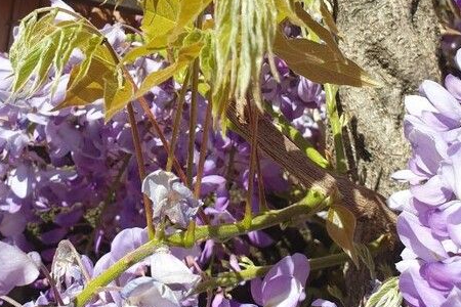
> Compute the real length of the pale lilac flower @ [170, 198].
1.0in
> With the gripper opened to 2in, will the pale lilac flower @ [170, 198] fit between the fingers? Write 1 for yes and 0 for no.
1
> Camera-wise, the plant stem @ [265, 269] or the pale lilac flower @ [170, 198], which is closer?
the pale lilac flower
